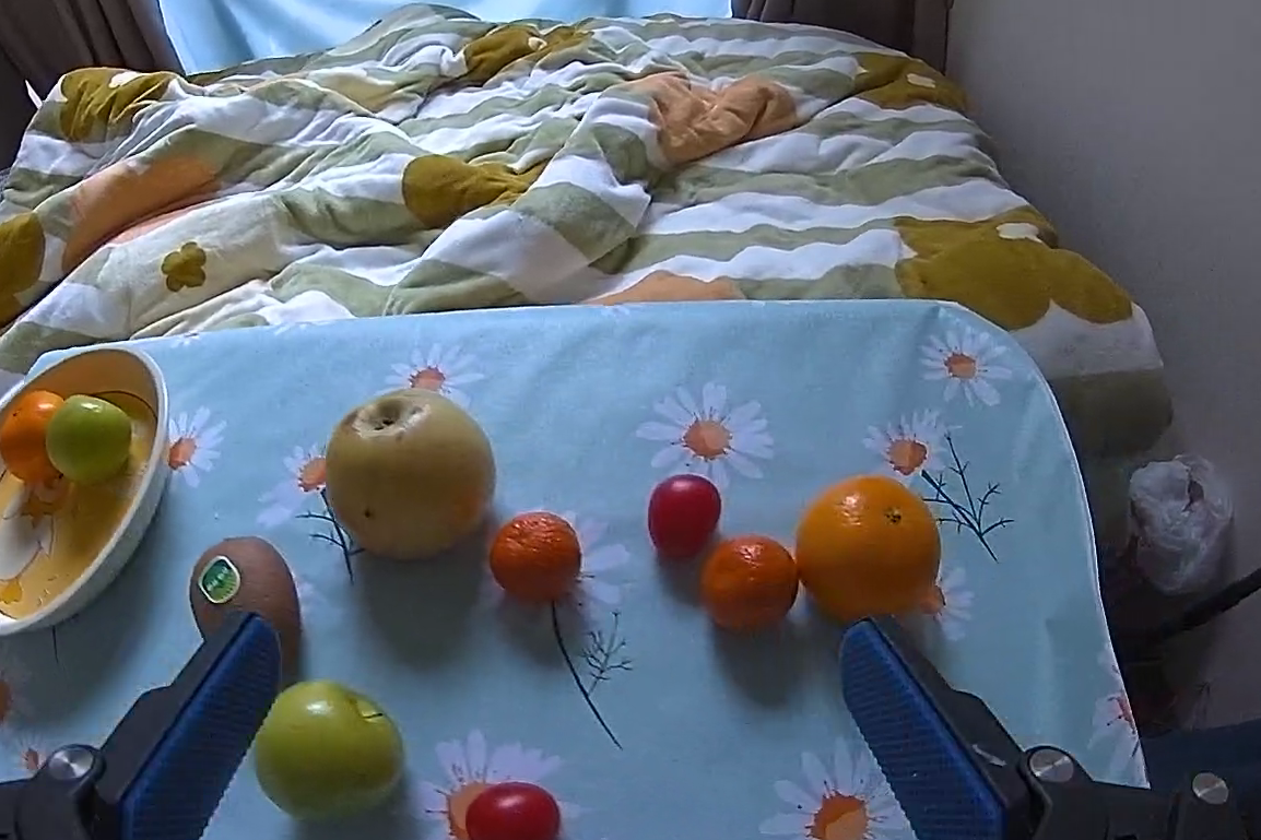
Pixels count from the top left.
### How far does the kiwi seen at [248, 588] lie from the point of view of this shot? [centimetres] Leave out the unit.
25.0

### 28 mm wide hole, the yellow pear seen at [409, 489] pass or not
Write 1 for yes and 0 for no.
0

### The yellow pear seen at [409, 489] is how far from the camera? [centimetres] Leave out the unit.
25.0

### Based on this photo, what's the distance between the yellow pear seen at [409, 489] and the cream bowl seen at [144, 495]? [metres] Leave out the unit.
0.150

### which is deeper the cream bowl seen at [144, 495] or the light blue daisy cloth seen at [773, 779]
cream bowl

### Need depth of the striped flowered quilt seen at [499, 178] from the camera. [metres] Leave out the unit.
0.722

